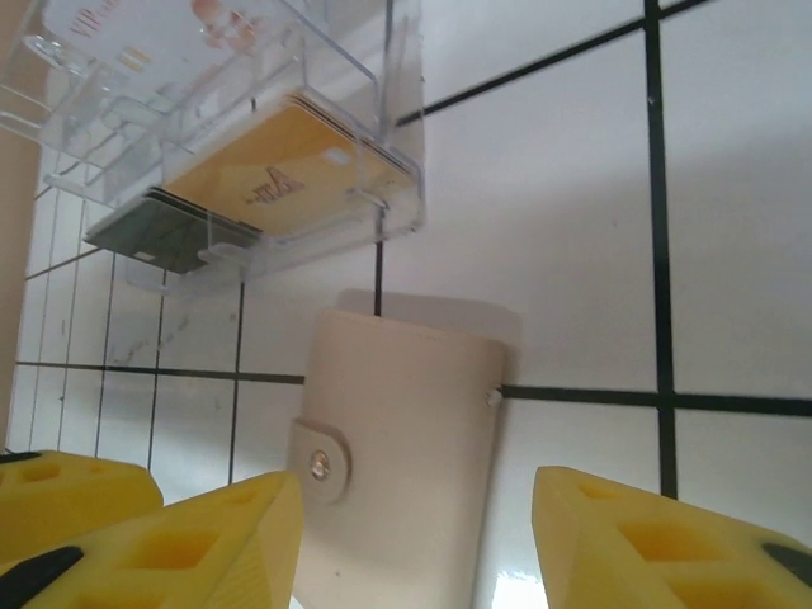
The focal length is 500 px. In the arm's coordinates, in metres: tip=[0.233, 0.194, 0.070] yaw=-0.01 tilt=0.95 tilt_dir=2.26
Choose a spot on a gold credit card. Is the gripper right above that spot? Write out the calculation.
Gold credit card: at (288, 174)
Where the gripper would land: (562, 467)
Gap right in the picture ≈ -0.078 m
Gap up in the picture ≈ 0.099 m
Picture right, in the arm's axes = (cos(yaw), sin(yaw)) = (cos(-0.01), sin(-0.01)) = (1.000, -0.010)
Picture up, in the arm's axes = (-sin(yaw), cos(yaw)) = (0.010, 1.000)
Move = gap right * picture right + gap up * picture up = -0.078 * (1.000, -0.010) + 0.099 * (0.010, 1.000) = (-0.077, 0.100) m
New position = tip + move = (0.233, 0.194) + (-0.077, 0.100) = (0.156, 0.294) m
Distance to move = sqrt((-0.077)^2 + 0.100^2) = 0.126 m
Lined up (within 0.02 m)? 0.126 >= 0.02, so no
